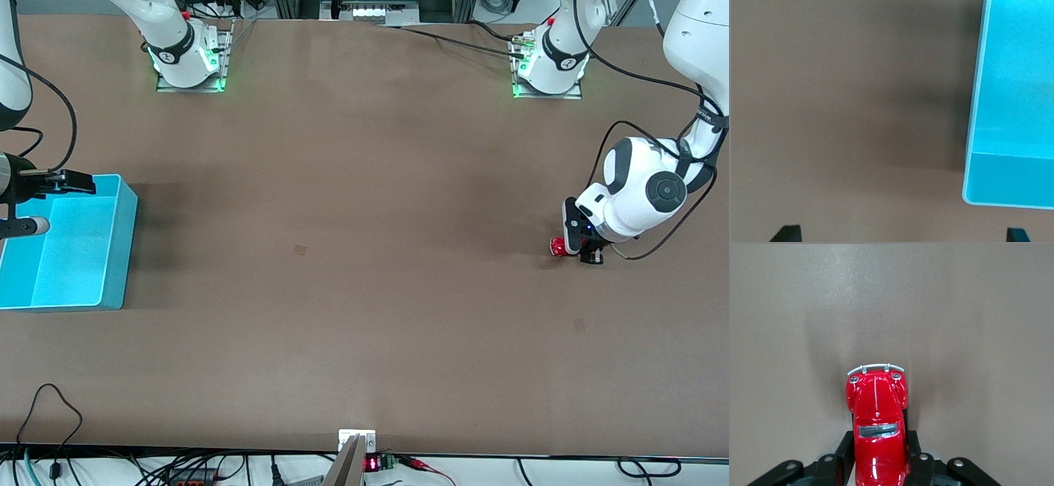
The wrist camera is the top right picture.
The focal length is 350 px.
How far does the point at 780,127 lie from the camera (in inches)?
20.26

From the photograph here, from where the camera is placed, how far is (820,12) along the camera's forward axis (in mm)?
434

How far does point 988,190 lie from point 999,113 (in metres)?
0.107

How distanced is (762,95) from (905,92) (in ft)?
0.646

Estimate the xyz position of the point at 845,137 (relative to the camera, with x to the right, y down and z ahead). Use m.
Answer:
(-0.066, 0.024, 0.508)

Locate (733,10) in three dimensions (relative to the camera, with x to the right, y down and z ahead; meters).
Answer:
(-0.195, -0.138, 0.448)

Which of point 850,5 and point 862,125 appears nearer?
point 850,5

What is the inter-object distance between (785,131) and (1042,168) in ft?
1.198

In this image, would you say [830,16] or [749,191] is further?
[749,191]

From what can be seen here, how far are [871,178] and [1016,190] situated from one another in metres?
0.216

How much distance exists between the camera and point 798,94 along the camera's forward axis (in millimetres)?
487

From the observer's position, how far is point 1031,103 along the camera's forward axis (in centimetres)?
44.9

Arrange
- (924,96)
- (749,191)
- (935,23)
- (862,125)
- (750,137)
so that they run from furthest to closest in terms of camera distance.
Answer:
(749,191)
(750,137)
(862,125)
(924,96)
(935,23)

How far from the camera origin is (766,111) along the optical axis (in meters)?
0.506

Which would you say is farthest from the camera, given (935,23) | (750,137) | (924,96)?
(750,137)

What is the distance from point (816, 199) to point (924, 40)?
30.4cm

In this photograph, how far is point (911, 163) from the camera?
0.513m

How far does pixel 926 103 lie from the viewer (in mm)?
468

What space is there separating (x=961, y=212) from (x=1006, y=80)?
22.5 cm

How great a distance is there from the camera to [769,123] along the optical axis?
514mm

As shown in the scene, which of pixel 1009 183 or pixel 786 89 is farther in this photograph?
pixel 786 89

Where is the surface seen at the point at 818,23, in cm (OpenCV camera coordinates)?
(-9.1, -12.2, 44.1)

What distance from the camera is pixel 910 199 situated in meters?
0.543
